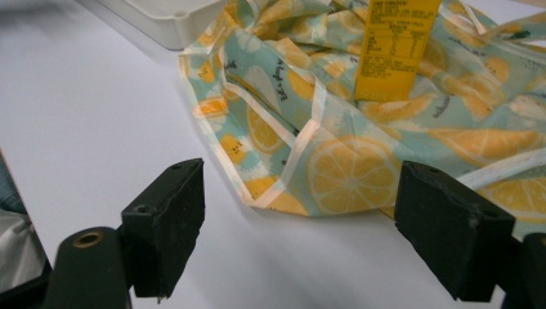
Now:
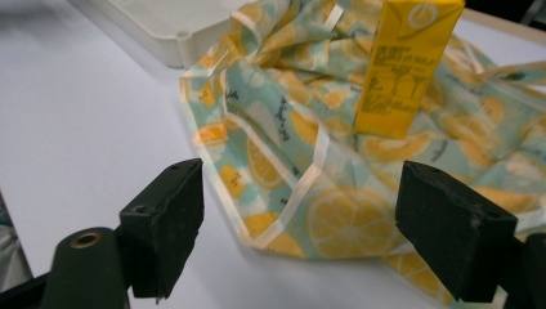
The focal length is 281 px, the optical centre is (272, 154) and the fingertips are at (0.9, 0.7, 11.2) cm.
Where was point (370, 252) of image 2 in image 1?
[373, 204]
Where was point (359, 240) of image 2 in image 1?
[361, 190]
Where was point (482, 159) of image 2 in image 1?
[486, 111]
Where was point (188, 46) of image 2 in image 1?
[187, 26]
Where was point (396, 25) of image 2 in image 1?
out of view
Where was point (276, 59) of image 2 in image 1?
[274, 33]
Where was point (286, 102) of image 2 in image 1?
[283, 63]
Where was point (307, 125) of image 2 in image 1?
[304, 83]
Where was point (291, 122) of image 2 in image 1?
[288, 81]
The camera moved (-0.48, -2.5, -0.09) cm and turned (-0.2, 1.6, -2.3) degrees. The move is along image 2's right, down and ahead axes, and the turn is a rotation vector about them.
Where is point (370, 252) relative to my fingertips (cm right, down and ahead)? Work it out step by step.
In image 1: (373, 204)
Lens distortion: small
Without the rotation = (373, 204) rotated by (0.2, -1.6, 2.3) degrees = (362, 206)
Shift in y = 206 - 252 = -46 px
Pixels from centre = 206 - 154 = 52 px
Depth = (focal length * move down - pixels from centre * move ahead) / shift = (281 * (-2.5) - 52 * (-0.09)) / (-46) = (-702.5 - (-4.68)) / (-46) = -697.82 / (-46) = 15.2 cm
Right of the camera = (x - centre x) * depth / focal length = (370 - 272) * 15.2 / 281 = 5.3 cm
Down from the camera = (y - centre y) * depth / focal length = (252 - 154) * 15.2 / 281 = 5.3 cm
From the fingertips = (right, down, depth) - fingertips = (5.3, 5.3, 15.2) - (0.9, 0.7, 11.2) = (4.4, 4.6, 4.0) cm
Between the fingers? no
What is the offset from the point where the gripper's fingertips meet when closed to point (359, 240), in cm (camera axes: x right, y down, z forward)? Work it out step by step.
In image 1: (361, 190)
Lens distortion: small
Without the rotation = (361, 190) rotated by (0.2, -1.6, 2.3) degrees = (351, 192)
Shift in y = 192 - 240 = -48 px
Pixels from centre = 192 - 154 = 38 px
Depth = (focal length * move down - pixels from centre * move ahead) / shift = (281 * (-2.5) - 38 * (-0.09)) / (-48) = (-702.5 - (-3.42)) / (-48) = -699.08 / (-48) = 14.6 cm
Right of the camera = (x - centre x) * depth / focal length = (359 - 272) * 14.6 / 281 = 4.5 cm
Down from the camera = (y - centre y) * depth / focal length = (240 - 154) * 14.6 / 281 = 4.5 cm
From the fingertips = (right, down, depth) - fingertips = (4.5, 4.5, 14.6) - (0.9, 0.7, 11.2) = (3.6, 3.8, 3.4) cm
Between the fingers? no
